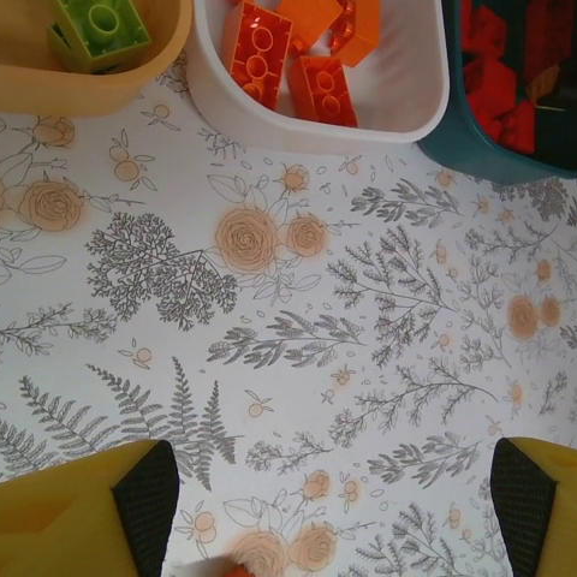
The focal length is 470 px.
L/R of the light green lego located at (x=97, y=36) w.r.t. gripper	left
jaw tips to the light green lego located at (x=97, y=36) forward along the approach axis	0.175m
